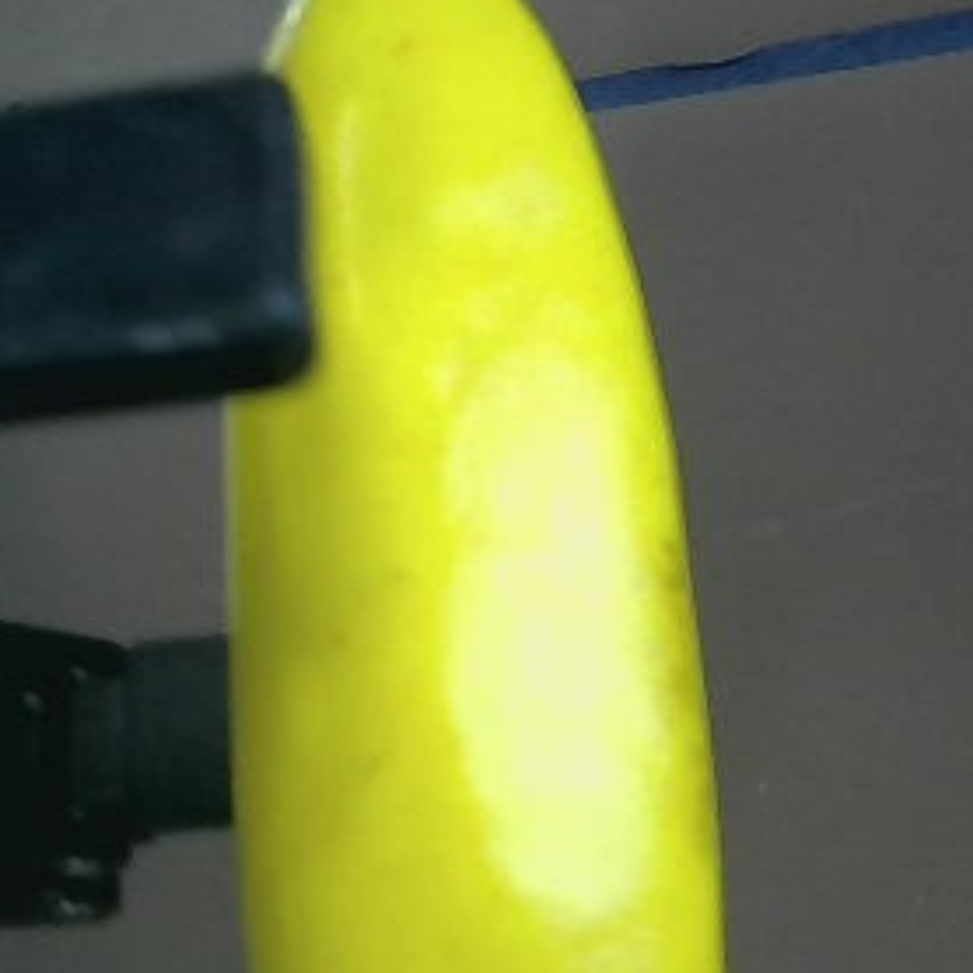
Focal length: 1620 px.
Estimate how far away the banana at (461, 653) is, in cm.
12.5
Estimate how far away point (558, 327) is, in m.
0.12
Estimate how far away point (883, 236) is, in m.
0.39
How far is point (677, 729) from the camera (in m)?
0.12
